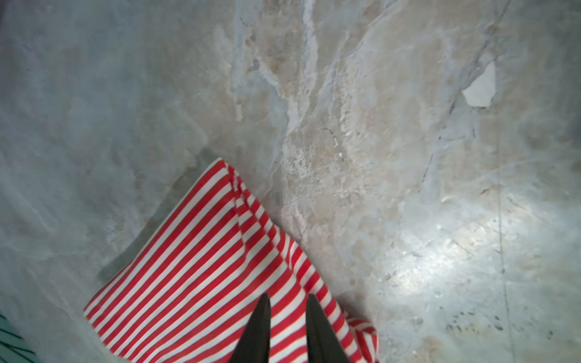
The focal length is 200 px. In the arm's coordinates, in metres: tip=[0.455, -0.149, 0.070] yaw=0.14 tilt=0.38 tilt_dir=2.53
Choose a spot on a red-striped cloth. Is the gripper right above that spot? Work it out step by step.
Red-striped cloth: pixel (170, 312)
Going straight down, the gripper lands at: (308, 240)
Error right in the picture ≈ -0.114 m
Error up in the picture ≈ -0.066 m
Picture right, in the arm's axes = (cos(yaw), sin(yaw)) = (cos(0.14), sin(0.14)) = (0.990, 0.140)
Picture up, in the arm's axes = (-sin(yaw), cos(yaw)) = (-0.140, 0.990)
Move = error right · picture right + error up · picture up = -0.114 · (0.990, 0.140) + (-0.066) · (-0.140, 0.990) = (-0.104, -0.081) m
New position = tip + move = (0.455, -0.149) + (-0.104, -0.081) = (0.351, -0.230) m
Distance to move = √((-0.104)² + (-0.081)²) = 0.132 m
Lined up (within 0.02 m)? 0.132 ≥ 0.02, so no
